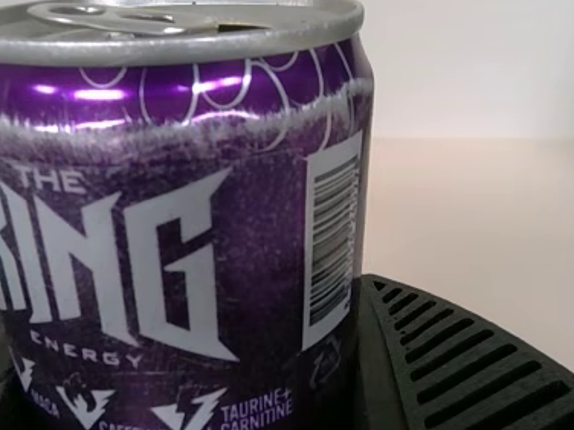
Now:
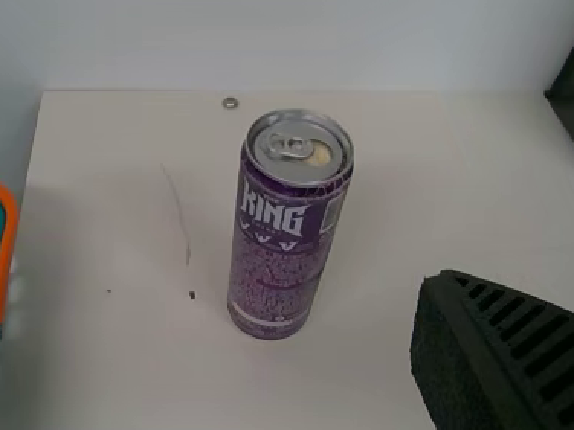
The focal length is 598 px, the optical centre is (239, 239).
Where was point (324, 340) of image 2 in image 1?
out of view
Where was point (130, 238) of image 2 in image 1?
hidden
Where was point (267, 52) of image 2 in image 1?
hidden
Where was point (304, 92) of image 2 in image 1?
hidden
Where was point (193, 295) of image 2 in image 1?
hidden
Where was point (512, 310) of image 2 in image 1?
on the gripper
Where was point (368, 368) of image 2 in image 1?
out of view
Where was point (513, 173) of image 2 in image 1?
out of view
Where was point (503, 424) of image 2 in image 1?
on the gripper
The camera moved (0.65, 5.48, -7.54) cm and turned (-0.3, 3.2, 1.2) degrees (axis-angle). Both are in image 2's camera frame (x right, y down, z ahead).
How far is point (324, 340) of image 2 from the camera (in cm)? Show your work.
Same point in image 1: out of view, so can't triangulate
Depth by eye ≈ 40.0 cm
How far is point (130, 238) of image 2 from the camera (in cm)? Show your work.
Same point in image 1: hidden, so can't triangulate
Depth by eye ≈ 44.1 cm
